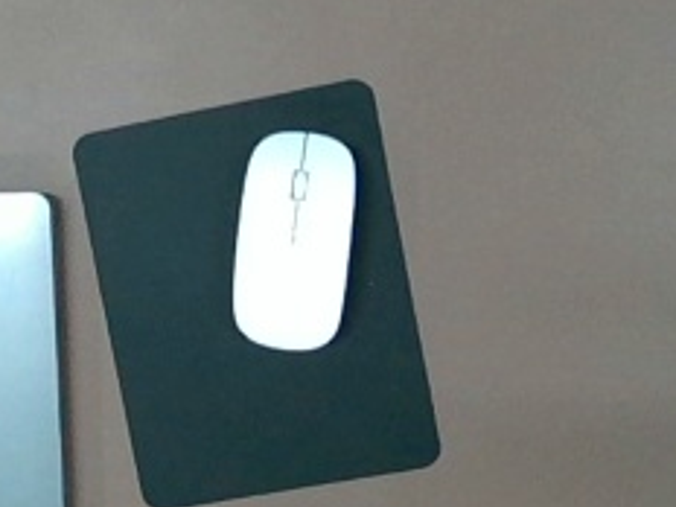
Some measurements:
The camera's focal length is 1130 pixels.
Next: overall length of the white mouse @ column 304, row 176. Measure in millimetres. No need to be exact. Leave out the unit. Answer: 112
Tell me how wide the white mouse @ column 304, row 176 is. Measure in millimetres. No need to be exact. Leave out the unit. Answer: 59
